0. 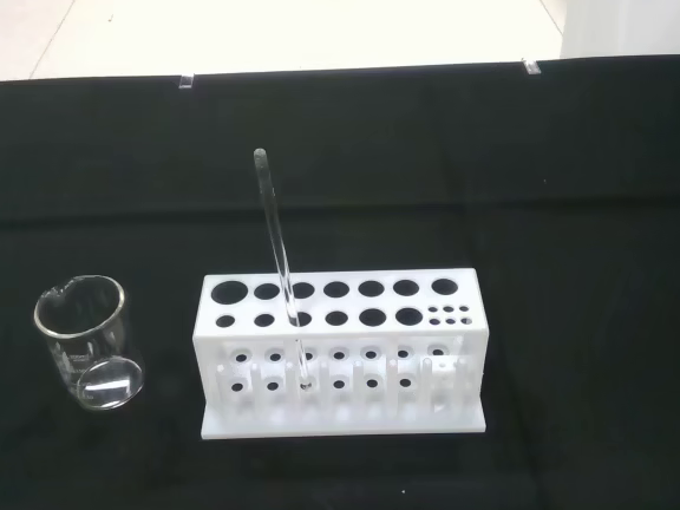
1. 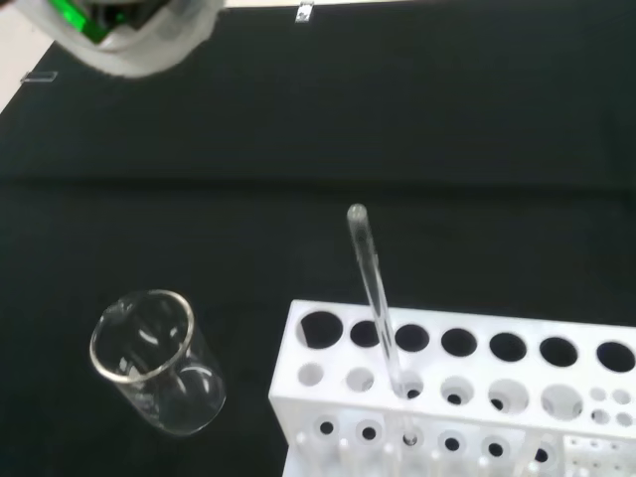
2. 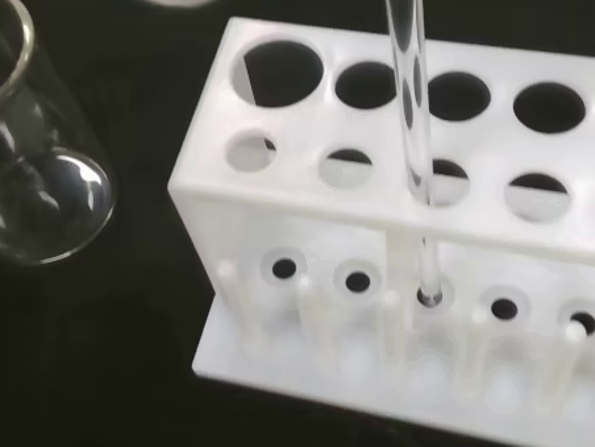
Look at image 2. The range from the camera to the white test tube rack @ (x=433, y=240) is twenty-five centimetres.
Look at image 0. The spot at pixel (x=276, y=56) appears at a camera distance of two hundred seventy-six centimetres.
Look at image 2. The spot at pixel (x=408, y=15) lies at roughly eighteen centimetres from the camera.
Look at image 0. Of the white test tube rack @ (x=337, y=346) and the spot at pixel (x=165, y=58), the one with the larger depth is the spot at pixel (x=165, y=58).
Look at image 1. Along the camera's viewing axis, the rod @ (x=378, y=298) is twenty-eight centimetres out.
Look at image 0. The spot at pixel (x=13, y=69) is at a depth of two hundred seventy centimetres.
